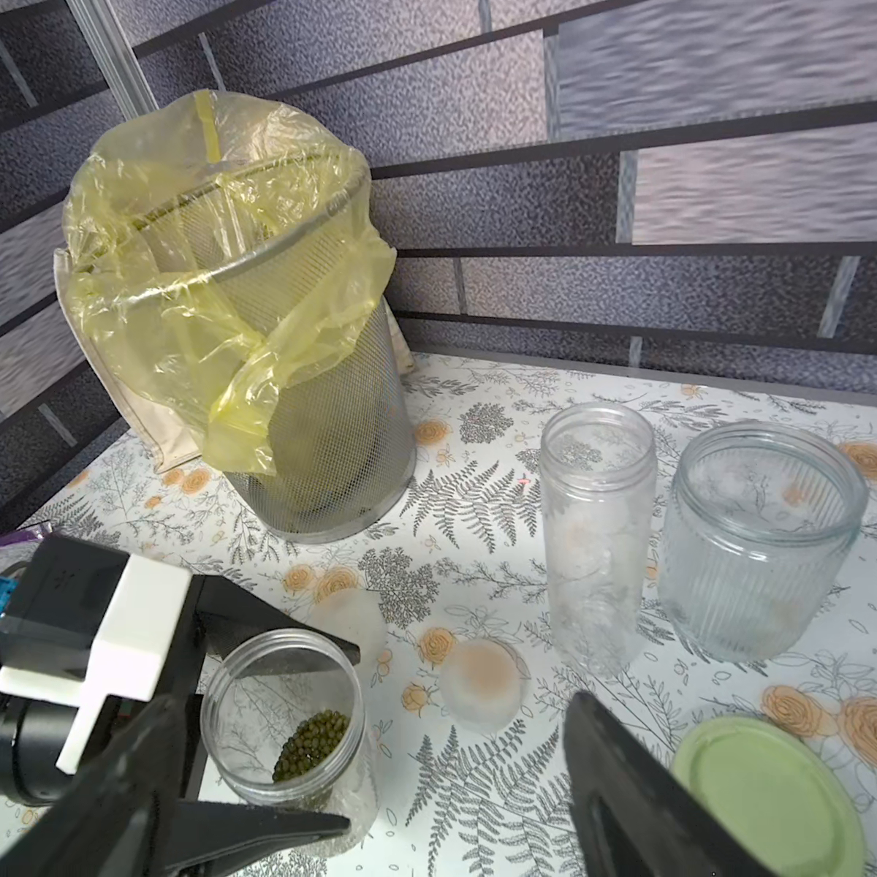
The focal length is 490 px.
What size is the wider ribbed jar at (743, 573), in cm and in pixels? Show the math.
Physical size ≈ 13.7 cm
Opposite edges: (717, 658), (789, 428)
Size in pixels = sqrt((789 - 717)^2 + (658 - 428)^2) = 241 px
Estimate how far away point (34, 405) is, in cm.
67.3
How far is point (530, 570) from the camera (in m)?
0.402
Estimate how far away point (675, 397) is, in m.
0.485
